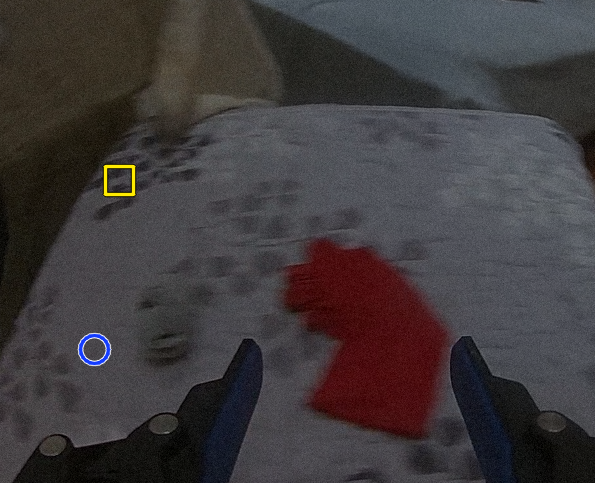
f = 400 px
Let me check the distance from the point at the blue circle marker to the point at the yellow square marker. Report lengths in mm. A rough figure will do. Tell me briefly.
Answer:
Approximately 216mm.
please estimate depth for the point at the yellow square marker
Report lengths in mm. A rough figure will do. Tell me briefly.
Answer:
The depth is 434mm.
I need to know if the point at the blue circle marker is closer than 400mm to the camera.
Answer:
Yes
